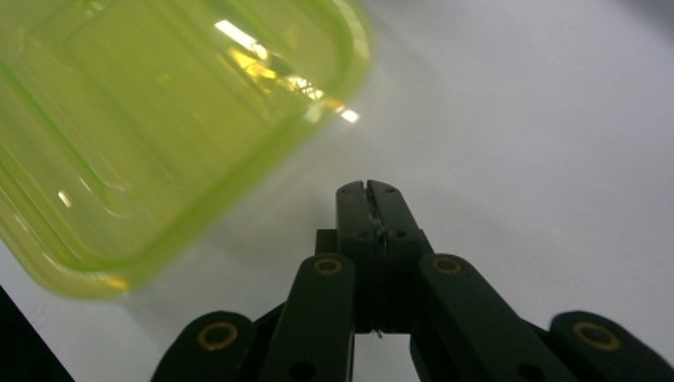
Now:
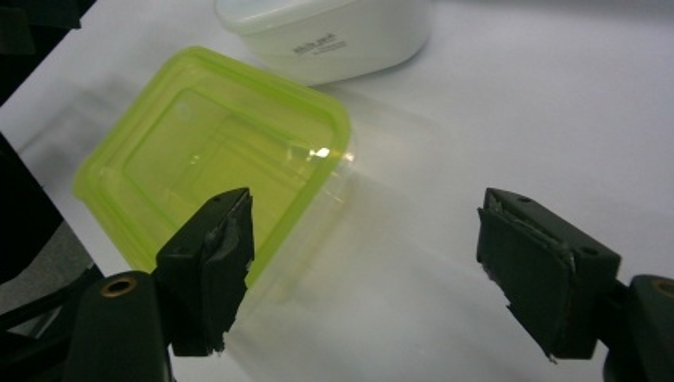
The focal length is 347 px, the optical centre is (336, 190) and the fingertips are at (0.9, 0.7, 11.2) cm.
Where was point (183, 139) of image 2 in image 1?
out of view
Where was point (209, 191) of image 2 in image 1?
[105, 62]
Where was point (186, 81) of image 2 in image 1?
out of view
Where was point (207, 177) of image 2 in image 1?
[99, 33]
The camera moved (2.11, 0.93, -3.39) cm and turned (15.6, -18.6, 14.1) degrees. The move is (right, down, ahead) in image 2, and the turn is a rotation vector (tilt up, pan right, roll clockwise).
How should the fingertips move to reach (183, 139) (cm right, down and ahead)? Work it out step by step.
Same point in image 1: out of view, so can't triangulate
Depth by eye ≈ 21.1 cm
Right of the camera = (x − centre x) × depth ÷ focal length = (183 − 336) × 21.1 ÷ 347 = -9.3 cm
Down from the camera = (y − centre y) × depth ÷ focal length = (139 − 190) × 21.1 ÷ 347 = -3.1 cm
From the fingertips = (right, down, depth) − fingertips = (-9.3, -3.1, 21.1) − (0.9, 0.7, 11.2) = (-10.2, -3.8, 9.9) cm
Would the fingertips close on that exact spot? no
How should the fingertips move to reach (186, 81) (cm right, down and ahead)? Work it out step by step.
Same point in image 1: out of view, so can't triangulate
Depth by eye ≈ 20.8 cm
Right of the camera = (x − centre x) × depth ÷ focal length = (186 − 336) × 20.8 ÷ 347 = -9.0 cm
Down from the camera = (y − centre y) × depth ÷ focal length = (81 − 190) × 20.8 ÷ 347 = -6.5 cm
From the fingertips = (right, down, depth) − fingertips = (-9.0, -6.5, 20.8) − (0.9, 0.7, 11.2) = (-9.9, -7.2, 9.6) cm
Would the fingertips close on that exact spot? no
